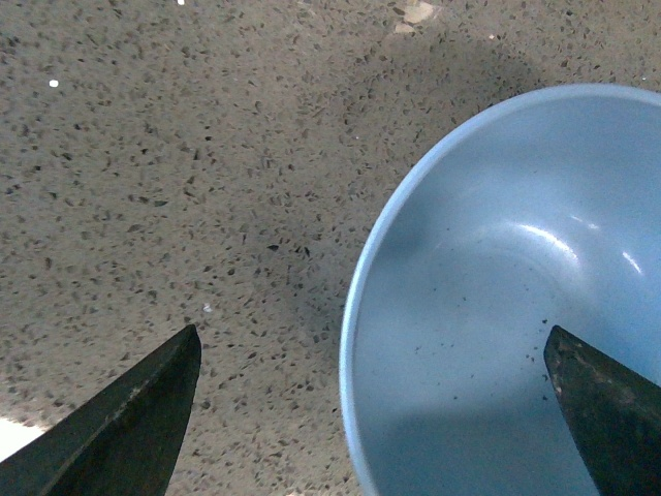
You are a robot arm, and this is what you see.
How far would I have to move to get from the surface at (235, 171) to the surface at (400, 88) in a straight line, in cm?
approx. 6.6 centimetres
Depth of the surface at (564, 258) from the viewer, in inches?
approx. 6.0 inches
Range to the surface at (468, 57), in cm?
approx. 15.4 centimetres
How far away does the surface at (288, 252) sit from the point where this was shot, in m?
approx. 0.139 metres
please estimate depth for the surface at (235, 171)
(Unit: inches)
approx. 5.4 inches
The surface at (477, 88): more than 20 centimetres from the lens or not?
no
